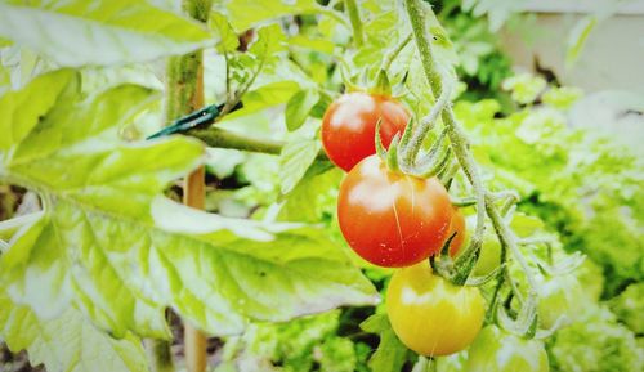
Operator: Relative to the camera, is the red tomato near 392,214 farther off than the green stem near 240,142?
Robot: No.
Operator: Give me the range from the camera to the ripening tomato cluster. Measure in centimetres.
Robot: 24.8 centimetres.
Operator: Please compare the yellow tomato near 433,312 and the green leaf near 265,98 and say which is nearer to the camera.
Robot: The yellow tomato.
